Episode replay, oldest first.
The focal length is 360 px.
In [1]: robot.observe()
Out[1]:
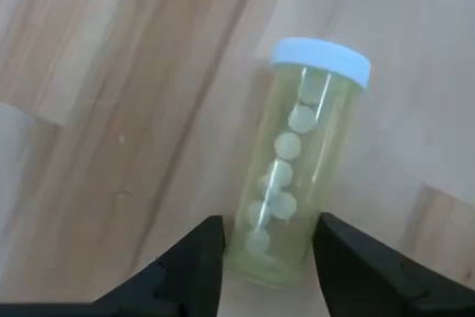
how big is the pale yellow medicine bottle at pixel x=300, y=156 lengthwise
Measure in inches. close to 2.7 inches
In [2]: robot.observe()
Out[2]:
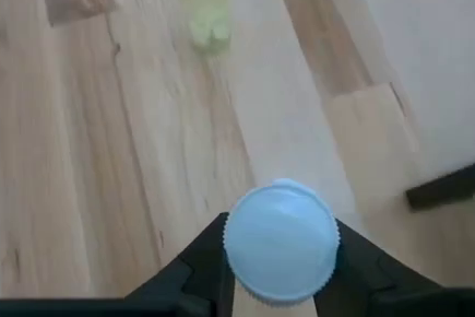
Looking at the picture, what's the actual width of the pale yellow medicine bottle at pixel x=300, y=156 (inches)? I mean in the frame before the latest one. Maybe 0.9 inches.
